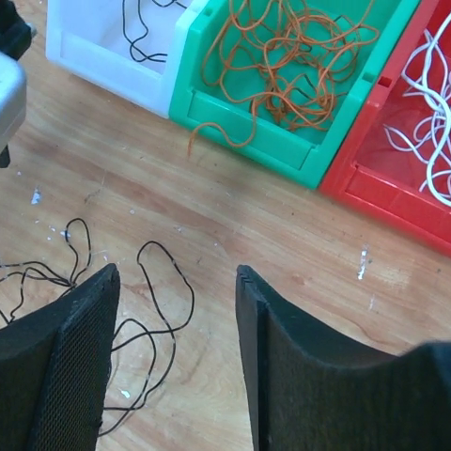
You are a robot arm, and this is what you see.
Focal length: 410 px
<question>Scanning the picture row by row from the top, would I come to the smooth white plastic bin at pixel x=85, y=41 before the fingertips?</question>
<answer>yes</answer>
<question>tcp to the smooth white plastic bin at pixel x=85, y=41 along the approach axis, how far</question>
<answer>22.6 cm</answer>
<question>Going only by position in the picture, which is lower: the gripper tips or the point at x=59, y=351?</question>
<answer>the point at x=59, y=351</answer>
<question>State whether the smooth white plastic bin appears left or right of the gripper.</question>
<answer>left</answer>
